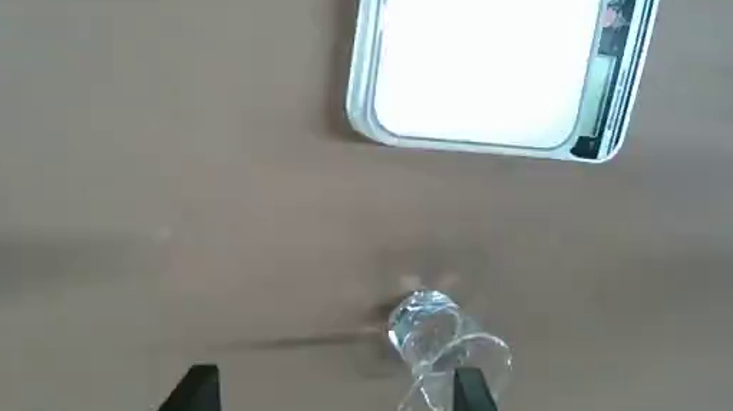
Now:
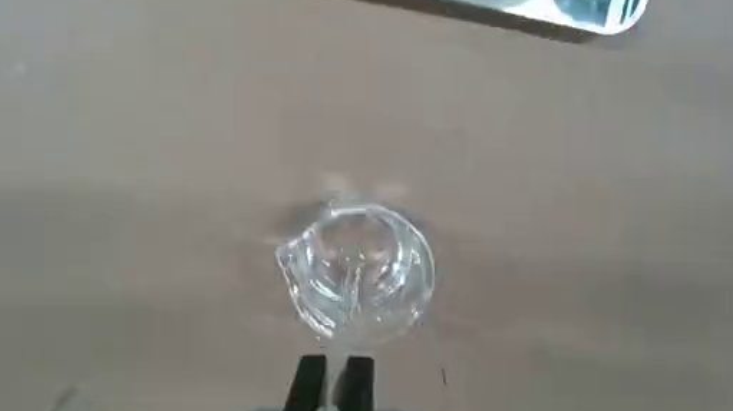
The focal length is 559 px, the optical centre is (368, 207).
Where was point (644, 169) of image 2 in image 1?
[612, 240]
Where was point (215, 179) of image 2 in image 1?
[324, 296]
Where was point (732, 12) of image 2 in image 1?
[670, 127]
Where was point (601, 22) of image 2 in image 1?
[595, 154]
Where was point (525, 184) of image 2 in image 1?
[537, 262]
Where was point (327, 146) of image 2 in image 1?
[405, 259]
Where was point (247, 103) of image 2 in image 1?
[346, 237]
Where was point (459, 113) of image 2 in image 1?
[495, 222]
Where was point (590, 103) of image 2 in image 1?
[580, 202]
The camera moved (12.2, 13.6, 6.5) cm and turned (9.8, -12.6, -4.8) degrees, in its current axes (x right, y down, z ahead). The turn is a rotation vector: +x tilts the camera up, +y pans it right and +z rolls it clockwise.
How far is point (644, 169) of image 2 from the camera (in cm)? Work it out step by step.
In image 1: (612, 240)
Lens distortion: small
Corrected for the turn = (612, 240) rotated by (-9.8, 12.6, 4.8) degrees = (779, 380)
Shift in y = 380 − 169 = 211 px
Pixels from centre = 380 − 207 = 173 px
Depth = (focal length × move down − pixels from centre × move ahead) ÷ shift = (559 × 13.6 − 173 × 6.5) ÷ 211 = (7602.4 − 1124.5) ÷ 211 = 6477.9 ÷ 211 = 30.7 cm
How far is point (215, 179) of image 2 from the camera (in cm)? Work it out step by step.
In image 1: (324, 296)
Lens distortion: small
Corrected for the turn = (324, 296) rotated by (-9.8, 12.6, 4.8) degrees = (437, 400)
Shift in x = 437 − 215 = 222 px
Pixels from centre = 437 − 368 = 69 px
Depth = (focal length × move right − pixels from centre × move ahead) ÷ shift = (559 × 12.2 − 69 × 6.5) ÷ 222 = (6819.8 − 448.5) ÷ 222 = 6371.3 ÷ 222 = 28.7 cm
